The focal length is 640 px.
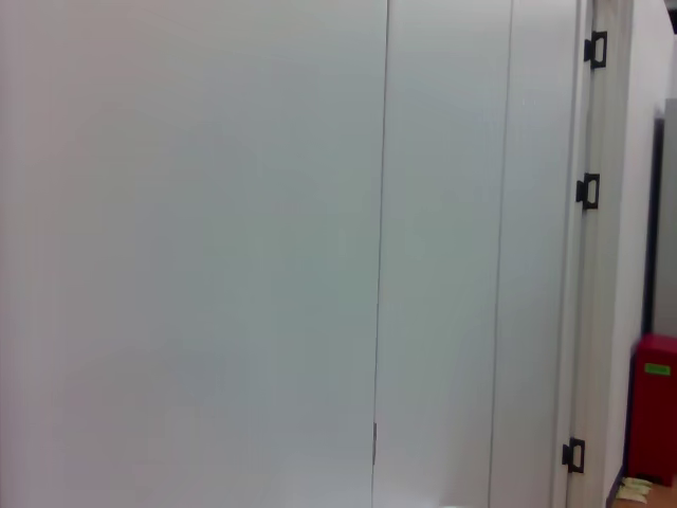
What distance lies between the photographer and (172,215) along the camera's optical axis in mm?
392

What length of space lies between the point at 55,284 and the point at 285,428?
244 mm

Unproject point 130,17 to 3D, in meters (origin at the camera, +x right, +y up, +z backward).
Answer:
(-0.109, 0.130, -0.353)

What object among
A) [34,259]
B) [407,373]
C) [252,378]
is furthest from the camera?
[407,373]

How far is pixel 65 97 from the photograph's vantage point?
0.324 meters

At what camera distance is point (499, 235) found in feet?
3.126

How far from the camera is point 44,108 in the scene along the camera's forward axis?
12.41 inches

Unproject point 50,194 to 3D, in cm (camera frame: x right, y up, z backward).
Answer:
(-13.9, 3.1, -32.1)

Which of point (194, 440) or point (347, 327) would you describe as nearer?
point (194, 440)

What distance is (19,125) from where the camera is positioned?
1.000ft

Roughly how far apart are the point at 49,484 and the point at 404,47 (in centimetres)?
49.3

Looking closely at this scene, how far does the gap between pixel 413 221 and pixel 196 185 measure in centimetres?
33.0

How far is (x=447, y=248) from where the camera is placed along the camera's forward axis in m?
0.778

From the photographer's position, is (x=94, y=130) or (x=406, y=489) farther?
(x=406, y=489)

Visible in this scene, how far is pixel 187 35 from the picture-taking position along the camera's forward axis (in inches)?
15.41

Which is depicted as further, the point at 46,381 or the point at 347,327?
the point at 347,327

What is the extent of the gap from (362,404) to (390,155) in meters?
0.244

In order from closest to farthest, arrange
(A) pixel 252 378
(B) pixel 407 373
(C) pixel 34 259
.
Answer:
(C) pixel 34 259 → (A) pixel 252 378 → (B) pixel 407 373

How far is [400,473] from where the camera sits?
709 millimetres

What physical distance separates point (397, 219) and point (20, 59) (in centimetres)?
41.4

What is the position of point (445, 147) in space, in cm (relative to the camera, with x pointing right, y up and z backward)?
(13.2, 12.6, -74.7)

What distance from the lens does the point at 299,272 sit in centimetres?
51.3

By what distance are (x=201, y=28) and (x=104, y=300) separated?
0.580 ft
